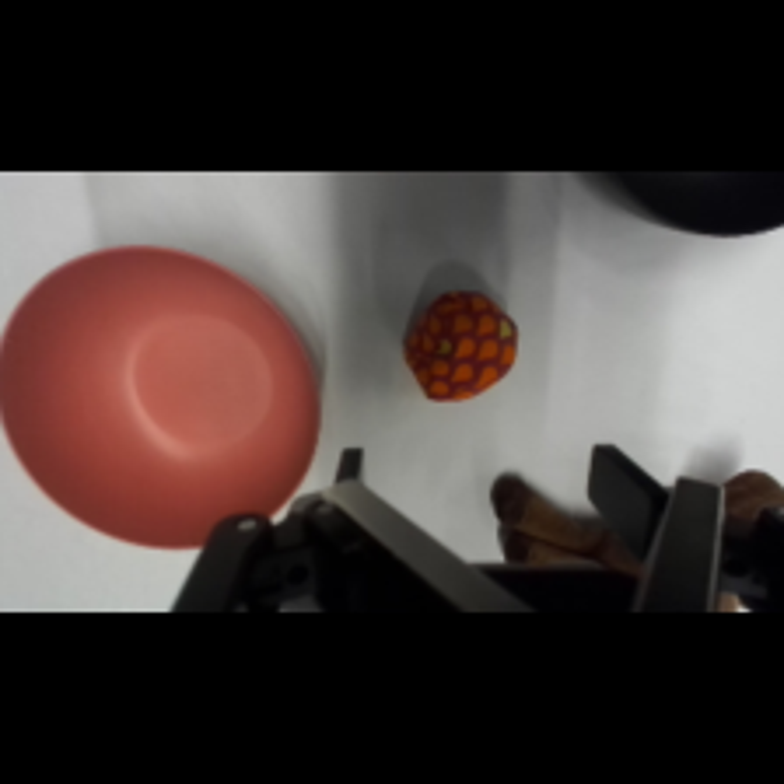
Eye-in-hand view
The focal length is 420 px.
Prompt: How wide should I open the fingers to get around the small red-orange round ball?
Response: Around 6.6cm, I'd say.

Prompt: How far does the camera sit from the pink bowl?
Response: Maybe 28.9cm.

